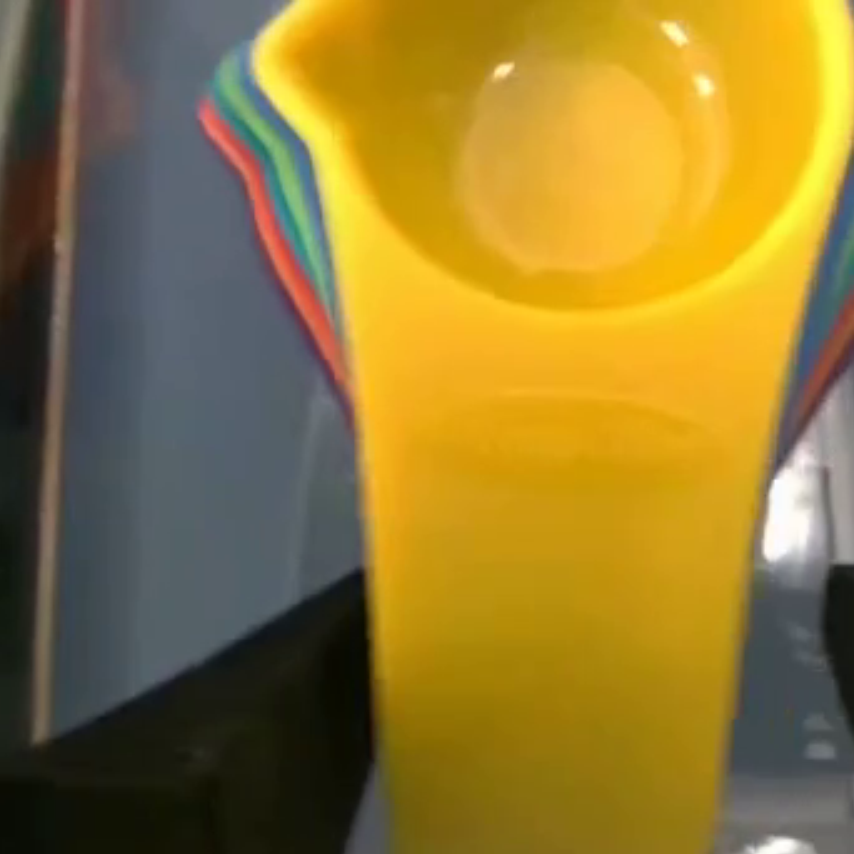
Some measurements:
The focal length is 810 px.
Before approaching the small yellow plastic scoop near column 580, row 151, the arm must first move 0.6 cm to the left and 5.7 cm up.
